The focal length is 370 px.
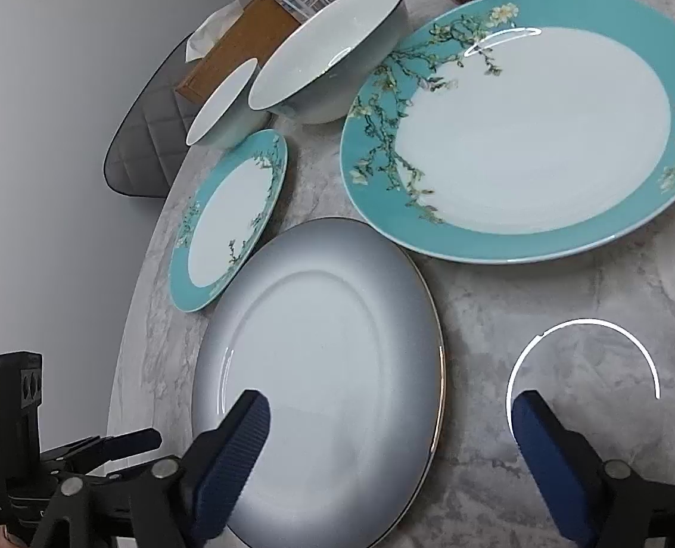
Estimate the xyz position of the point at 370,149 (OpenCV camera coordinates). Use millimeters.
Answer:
(17, -72, 203)

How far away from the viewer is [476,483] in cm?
11.9

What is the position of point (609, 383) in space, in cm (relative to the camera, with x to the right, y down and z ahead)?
(9.7, 3.9, 10.0)

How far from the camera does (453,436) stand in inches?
5.26

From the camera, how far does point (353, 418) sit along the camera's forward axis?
0.557ft

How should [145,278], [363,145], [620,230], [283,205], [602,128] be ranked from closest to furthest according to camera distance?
1. [620,230]
2. [602,128]
3. [363,145]
4. [283,205]
5. [145,278]

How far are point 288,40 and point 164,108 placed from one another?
677mm

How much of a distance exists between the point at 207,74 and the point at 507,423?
0.552 m

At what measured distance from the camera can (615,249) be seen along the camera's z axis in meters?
0.115

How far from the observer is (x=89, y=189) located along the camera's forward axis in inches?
32.57

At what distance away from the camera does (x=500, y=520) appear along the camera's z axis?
0.106m

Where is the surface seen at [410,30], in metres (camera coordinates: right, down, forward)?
(0.046, -0.177, 0.218)

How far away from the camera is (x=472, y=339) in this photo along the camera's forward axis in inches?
5.68

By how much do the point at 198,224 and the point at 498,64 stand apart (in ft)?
1.074

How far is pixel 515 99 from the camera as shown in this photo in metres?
0.173

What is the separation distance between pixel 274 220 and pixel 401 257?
13.5 cm

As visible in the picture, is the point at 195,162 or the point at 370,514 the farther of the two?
the point at 195,162

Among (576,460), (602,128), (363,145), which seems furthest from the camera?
(363,145)

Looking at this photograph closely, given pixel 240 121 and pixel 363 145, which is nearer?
pixel 363 145

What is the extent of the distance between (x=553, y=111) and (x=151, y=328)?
0.443m

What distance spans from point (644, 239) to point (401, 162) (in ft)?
0.441

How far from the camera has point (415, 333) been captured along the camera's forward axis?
164 millimetres

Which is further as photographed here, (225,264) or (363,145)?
(225,264)
